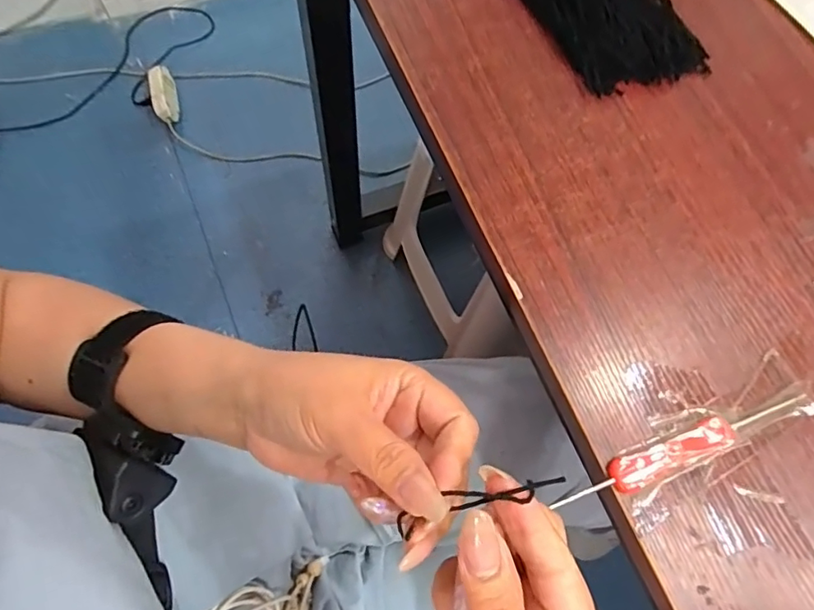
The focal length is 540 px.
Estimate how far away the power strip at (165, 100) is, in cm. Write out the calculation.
Opposite edges: (157, 65), (170, 127)
Actual size ~ 14.3 cm
Size in the image = sqrt((170 - 157)**2 + (127 - 65)**2) = 63 px
Depth = focal length * actual size / size in the image = 540 * 14.3 / 63 = 122.6 cm
